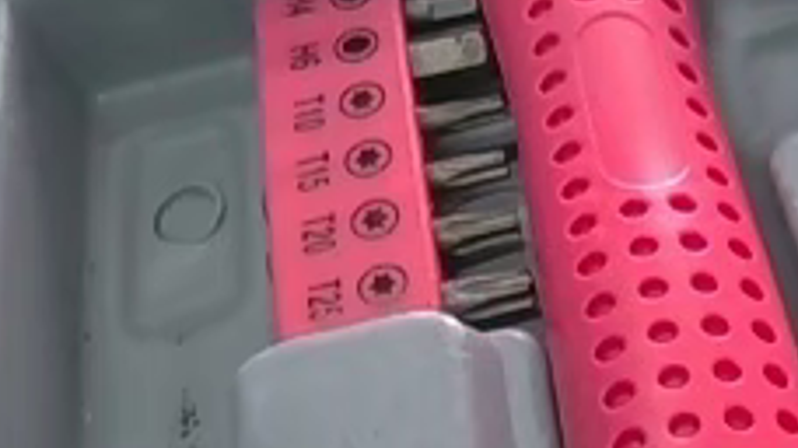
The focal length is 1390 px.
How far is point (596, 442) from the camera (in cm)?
12.0
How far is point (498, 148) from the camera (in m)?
0.144
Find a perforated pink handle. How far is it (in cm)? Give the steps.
Pixel: (684, 393)
Opposite edges: (534, 246), (743, 186)
Size in pixels = √((743 - 534)² + (246 - 186)²) = 217 px
Real size ≈ 2.0 cm
Depth = focal length · real size / size in pixels = 1390 · 2.0 / 217 = 12.8 cm
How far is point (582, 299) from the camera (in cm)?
12.6
